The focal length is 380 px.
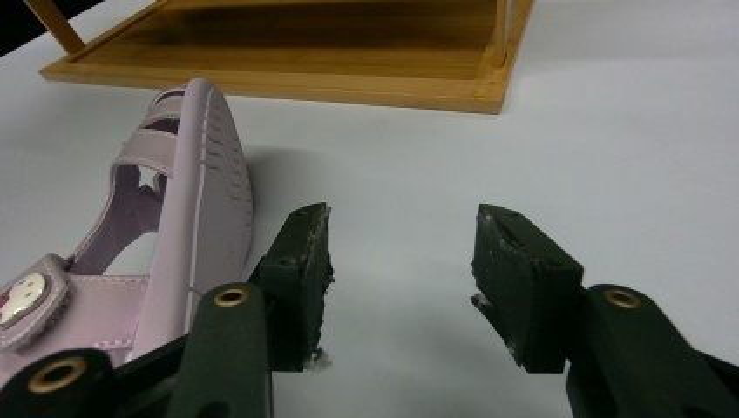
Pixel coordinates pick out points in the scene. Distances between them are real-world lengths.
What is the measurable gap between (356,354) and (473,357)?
4.3 centimetres

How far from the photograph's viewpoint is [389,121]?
23.5 cm

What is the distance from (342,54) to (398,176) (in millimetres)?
145

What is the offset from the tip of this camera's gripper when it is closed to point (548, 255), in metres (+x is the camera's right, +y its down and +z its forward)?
(0.025, 0.002, -0.040)

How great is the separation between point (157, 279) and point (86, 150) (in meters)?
0.24

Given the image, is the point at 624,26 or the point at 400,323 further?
the point at 624,26

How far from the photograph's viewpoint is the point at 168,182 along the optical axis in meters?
0.13

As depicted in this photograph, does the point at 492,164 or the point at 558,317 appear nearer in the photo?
the point at 558,317

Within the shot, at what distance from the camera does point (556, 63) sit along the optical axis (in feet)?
0.79

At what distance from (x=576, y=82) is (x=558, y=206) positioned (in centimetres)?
10.0

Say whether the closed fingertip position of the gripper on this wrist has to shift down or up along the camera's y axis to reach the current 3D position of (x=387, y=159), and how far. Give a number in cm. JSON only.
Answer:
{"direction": "up", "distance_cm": 3.4}

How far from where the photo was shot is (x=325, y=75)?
27.0cm

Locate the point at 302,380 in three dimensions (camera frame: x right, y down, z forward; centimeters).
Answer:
(-2.5, 6.4, 14.0)

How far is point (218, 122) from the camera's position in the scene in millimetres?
164

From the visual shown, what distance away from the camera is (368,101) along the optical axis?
0.818 ft

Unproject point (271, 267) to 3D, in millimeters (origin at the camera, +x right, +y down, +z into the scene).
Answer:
(-19, 11, 73)

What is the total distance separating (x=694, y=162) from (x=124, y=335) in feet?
0.76

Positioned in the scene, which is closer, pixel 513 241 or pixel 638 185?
pixel 513 241

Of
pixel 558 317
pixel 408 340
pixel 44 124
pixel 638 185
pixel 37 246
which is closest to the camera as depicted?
pixel 558 317

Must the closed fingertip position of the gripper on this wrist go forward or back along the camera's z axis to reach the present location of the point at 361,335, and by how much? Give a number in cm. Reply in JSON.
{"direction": "forward", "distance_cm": 3.5}

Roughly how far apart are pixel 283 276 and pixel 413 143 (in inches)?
6.20

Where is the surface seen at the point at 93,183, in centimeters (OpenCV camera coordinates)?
(-18.5, -1.7, 25.2)

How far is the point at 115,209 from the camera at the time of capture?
157 millimetres

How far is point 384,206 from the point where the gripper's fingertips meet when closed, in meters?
0.08

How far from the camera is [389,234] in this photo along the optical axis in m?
0.18

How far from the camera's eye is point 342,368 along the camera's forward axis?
0.14 metres

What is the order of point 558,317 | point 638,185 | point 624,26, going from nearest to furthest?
point 558,317, point 638,185, point 624,26
